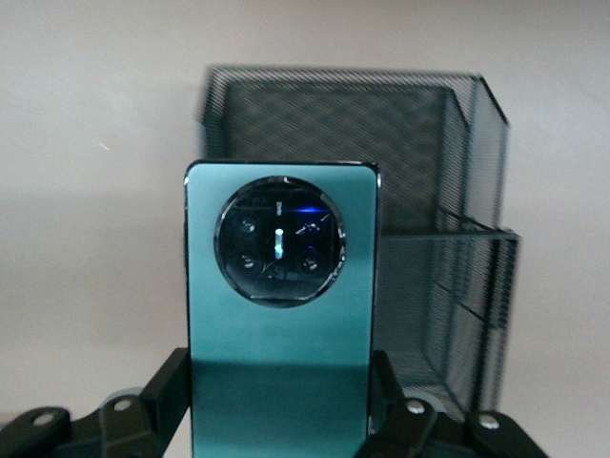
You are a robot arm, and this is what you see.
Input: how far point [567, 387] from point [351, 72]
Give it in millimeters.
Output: 508
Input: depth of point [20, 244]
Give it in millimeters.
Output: 402
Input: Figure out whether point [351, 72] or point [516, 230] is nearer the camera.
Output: point [351, 72]
